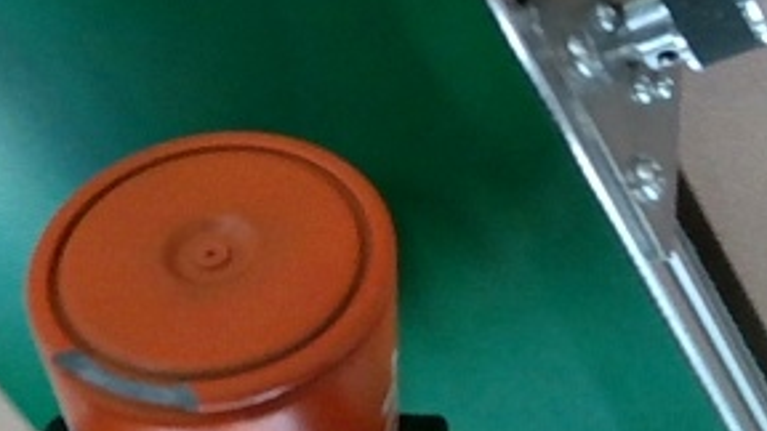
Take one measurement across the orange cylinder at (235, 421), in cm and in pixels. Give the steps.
Actual size: about 4.1 cm
Edge pixels: (70, 425), (395, 418)
Size in pixels = sqrt((395 - 70)^2 + (425 - 418)^2) = 325 px
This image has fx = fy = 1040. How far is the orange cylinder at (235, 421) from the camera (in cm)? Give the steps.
Depth = focal length * actual size / size in pixels = 1040 * 4.1 / 325 = 13.1 cm
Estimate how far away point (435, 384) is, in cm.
18.8
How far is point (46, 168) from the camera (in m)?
0.192
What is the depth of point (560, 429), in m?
0.186
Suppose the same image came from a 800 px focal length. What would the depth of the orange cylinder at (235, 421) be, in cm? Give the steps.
Depth = focal length * actual size / size in pixels = 800 * 4.1 / 325 = 10.1 cm
